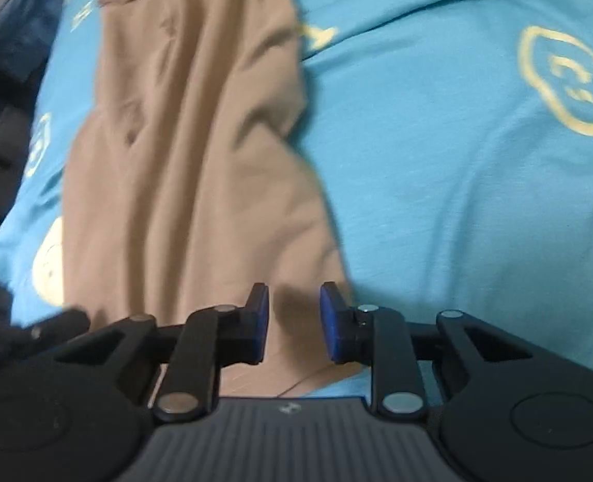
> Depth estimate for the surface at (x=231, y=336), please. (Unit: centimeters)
I'd estimate 9.3 centimeters.
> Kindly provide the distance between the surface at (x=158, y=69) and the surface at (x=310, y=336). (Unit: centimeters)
My estimate is 24.0 centimeters.
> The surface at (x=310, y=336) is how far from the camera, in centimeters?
Close to 16.1 centimeters.
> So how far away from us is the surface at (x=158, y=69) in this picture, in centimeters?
Approximately 27.2 centimeters.
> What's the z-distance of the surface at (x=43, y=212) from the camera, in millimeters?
I'd say 308 millimeters.
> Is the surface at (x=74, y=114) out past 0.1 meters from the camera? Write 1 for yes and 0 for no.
1
